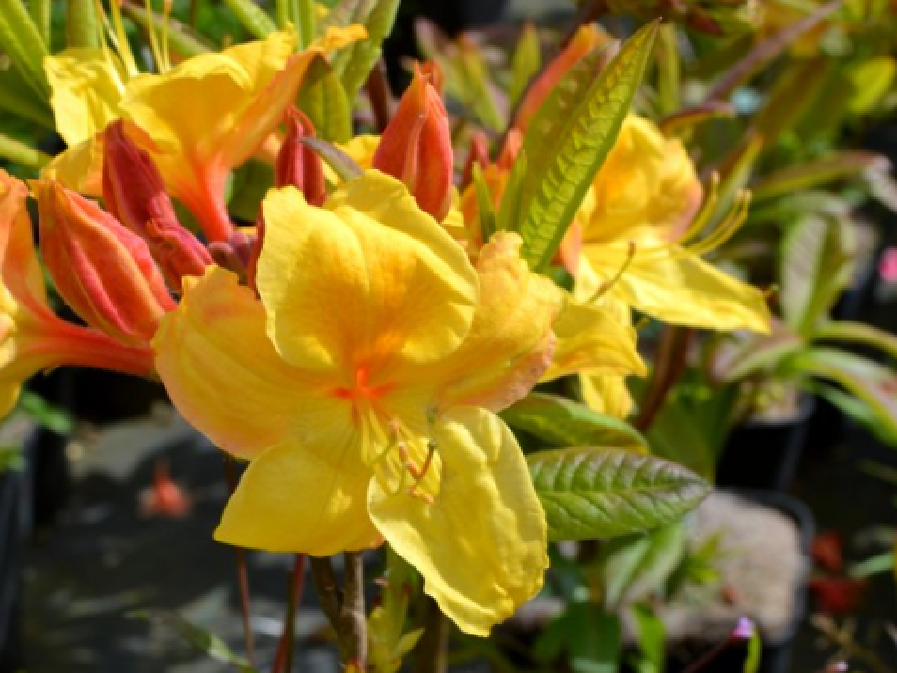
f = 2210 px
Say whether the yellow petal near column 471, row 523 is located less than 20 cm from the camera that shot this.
No.
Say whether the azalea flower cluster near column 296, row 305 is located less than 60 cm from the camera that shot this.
Yes.
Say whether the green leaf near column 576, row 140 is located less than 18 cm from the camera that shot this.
No.
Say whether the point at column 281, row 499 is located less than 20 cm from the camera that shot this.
No.
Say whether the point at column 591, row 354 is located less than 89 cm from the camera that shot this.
Yes.
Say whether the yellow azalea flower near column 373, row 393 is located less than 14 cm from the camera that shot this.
No.
